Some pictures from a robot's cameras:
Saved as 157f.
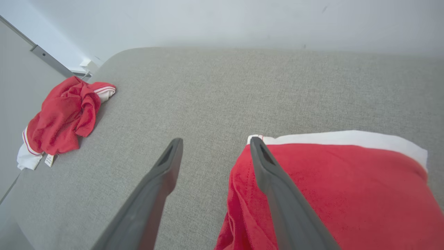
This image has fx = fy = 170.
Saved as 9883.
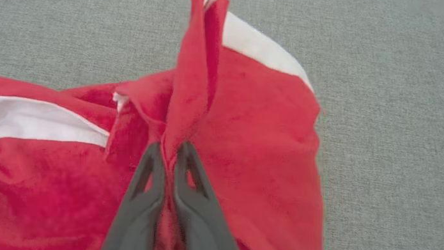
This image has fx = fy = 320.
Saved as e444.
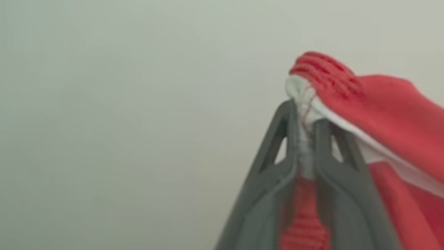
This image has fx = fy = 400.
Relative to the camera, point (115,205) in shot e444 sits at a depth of 354 millimeters.
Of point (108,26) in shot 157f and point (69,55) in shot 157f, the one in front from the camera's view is point (108,26) in shot 157f.
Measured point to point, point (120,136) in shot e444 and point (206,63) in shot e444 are 87 millimeters apart.
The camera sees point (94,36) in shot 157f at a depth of 702 millimeters.
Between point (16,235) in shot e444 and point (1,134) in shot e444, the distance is 98 millimeters.
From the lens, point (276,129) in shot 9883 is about 177 millimeters away.
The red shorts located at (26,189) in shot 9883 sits 143 millimeters from the camera.
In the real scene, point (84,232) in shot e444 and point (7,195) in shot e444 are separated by 67 millimeters, point to point.
